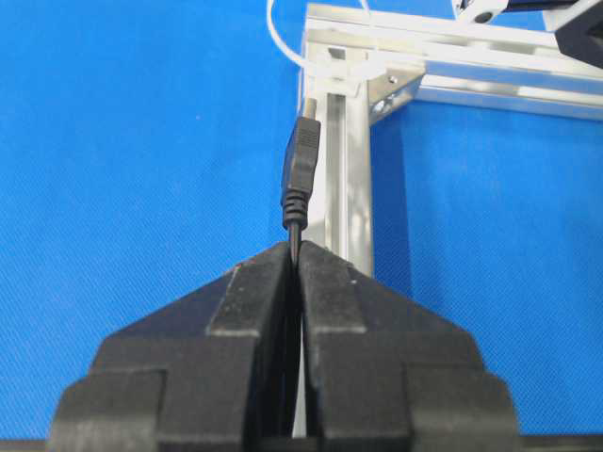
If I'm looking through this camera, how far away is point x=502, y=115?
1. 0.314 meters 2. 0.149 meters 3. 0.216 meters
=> 1
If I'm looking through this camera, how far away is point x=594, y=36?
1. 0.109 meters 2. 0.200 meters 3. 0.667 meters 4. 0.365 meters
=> 2
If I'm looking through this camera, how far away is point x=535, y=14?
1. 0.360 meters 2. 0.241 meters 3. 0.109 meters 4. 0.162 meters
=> 1
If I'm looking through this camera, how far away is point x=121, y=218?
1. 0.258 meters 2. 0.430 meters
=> 1
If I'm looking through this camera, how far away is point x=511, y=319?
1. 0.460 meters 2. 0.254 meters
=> 2
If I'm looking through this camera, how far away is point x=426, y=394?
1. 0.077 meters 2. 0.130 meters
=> 1
